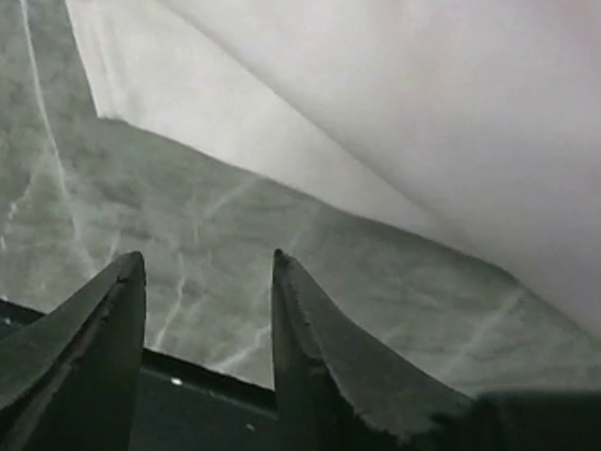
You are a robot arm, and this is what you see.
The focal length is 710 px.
Distance (the point at (x=293, y=27), the point at (x=506, y=44)) (cm)	4.1
the point at (x=11, y=166) distance from viewpoint (cm)	20.7
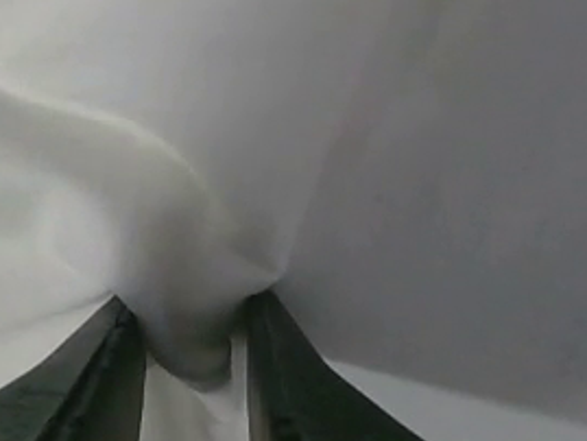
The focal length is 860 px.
Distance (the point at (x=262, y=79), the point at (x=156, y=38)) (cm)	1.7
the point at (x=105, y=16) distance from viewpoint (cm)	12.5
